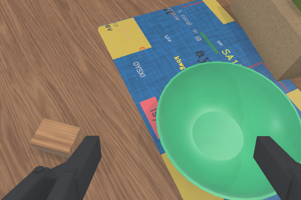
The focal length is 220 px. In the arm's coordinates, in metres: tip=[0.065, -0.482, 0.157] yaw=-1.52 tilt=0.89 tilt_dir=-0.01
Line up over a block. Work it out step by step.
Block: pixel (57, 137)
Going straight down, the gripper lands at: (161, 183)
Offset right in the image ≈ -0.138 m
Offset up in the image ≈ 0.049 m
Image right, in the arm's axes = (cos(yaw), sin(yaw)) = (cos(-1.52), sin(-1.52)) = (0.051, -0.999)
Image up, in the arm's axes = (-sin(yaw), cos(yaw)) = (0.999, 0.051)
Move = offset right × image right + offset up × image up = -0.138 × (0.051, -0.999) + 0.049 × (0.999, 0.051) = (0.042, 0.140) m
Goal = tip + move = (0.065, -0.482) + (0.042, 0.140) = (0.107, -0.342) m
Distance to move = √(0.042² + 0.140²) = 0.146 m
Lined up before moving (within 0.02 m)? 0.146 ≥ 0.02, so no
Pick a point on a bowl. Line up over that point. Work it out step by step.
Bowl: pixel (225, 127)
Going straight down, the gripper lands at: (161, 183)
Offset right in the image ≈ 0.099 m
Offset up in the image ≈ 0.083 m
Image right, in the arm's axes = (cos(yaw), sin(yaw)) = (cos(-1.52), sin(-1.52)) = (0.051, -0.999)
Image up, in the arm's axes = (-sin(yaw), cos(yaw)) = (0.999, 0.051)
Move = offset right × image right + offset up × image up = 0.099 × (0.051, -0.999) + 0.083 × (0.999, 0.051) = (0.088, -0.095) m
Goal = tip + move = (0.065, -0.482) + (0.088, -0.095) = (0.153, -0.577) m
Distance to move = √(0.088² + (-0.095)²) = 0.129 m
Lined up before moving (within 0.02 m)? 0.129 ≥ 0.02, so no
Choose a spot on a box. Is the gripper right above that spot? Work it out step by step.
Box: pixel (290, 35)
Going straight down, the gripper lands at: (161, 183)
Offset right in the image ≈ 0.198 m
Offset up in the image ≈ 0.215 m
Image right, in the arm's axes = (cos(yaw), sin(yaw)) = (cos(-1.52), sin(-1.52)) = (0.051, -0.999)
Image up, in the arm's axes = (-sin(yaw), cos(yaw)) = (0.999, 0.051)
Move = offset right × image right + offset up × image up = 0.198 × (0.051, -0.999) + 0.215 × (0.999, 0.051) = (0.225, -0.187) m
Goal = tip + move = (0.065, -0.482) + (0.225, -0.187) = (0.290, -0.669) m
Distance to move = √(0.225² + (-0.187)²) = 0.293 m
Lined up (within 0.02 m)? 0.293 ≥ 0.02, so no
